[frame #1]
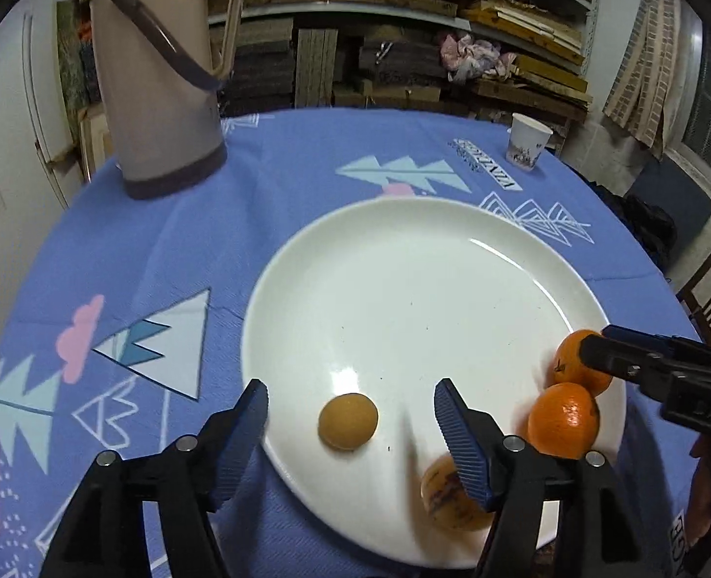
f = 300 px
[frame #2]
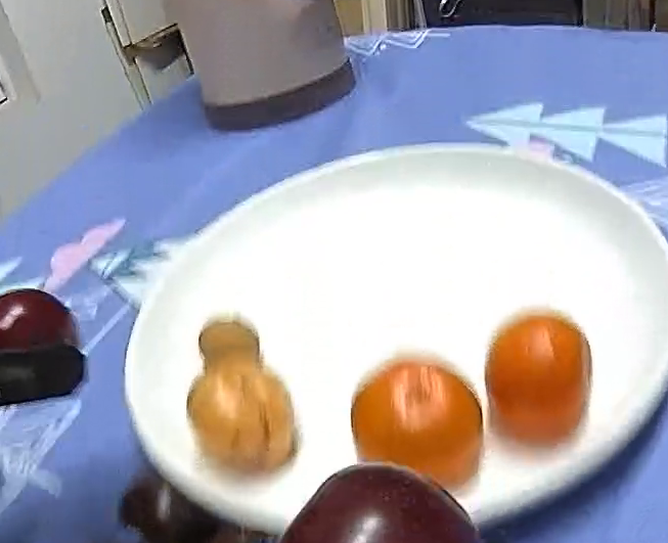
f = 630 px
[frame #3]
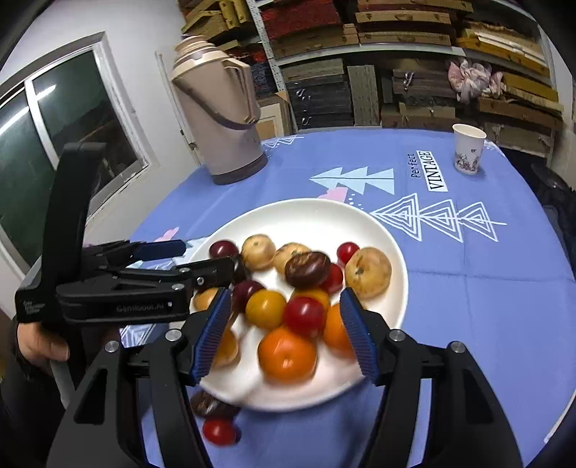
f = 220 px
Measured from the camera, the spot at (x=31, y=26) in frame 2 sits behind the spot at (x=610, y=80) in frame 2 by 0.844 metres.
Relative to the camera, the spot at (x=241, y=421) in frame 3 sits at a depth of 0.146 metres.
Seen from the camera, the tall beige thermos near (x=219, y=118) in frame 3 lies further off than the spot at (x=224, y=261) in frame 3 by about 0.232 metres.
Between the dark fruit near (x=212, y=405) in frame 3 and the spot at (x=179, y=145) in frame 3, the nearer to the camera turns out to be the dark fruit near (x=212, y=405) in frame 3.
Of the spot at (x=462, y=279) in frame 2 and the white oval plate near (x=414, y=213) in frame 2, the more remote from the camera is the white oval plate near (x=414, y=213) in frame 2.
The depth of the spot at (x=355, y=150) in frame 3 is 0.467 metres.
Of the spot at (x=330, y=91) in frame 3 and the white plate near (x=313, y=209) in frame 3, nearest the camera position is the white plate near (x=313, y=209) in frame 3.
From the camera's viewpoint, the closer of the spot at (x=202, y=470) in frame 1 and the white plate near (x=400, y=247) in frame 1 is the spot at (x=202, y=470) in frame 1.
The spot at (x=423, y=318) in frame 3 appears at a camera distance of 0.173 metres.
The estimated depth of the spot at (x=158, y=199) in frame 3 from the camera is 1.307 metres.
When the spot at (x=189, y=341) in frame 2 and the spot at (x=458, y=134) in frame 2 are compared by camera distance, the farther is the spot at (x=458, y=134) in frame 2.
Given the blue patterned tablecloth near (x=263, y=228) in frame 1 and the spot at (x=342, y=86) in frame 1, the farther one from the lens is the spot at (x=342, y=86) in frame 1.
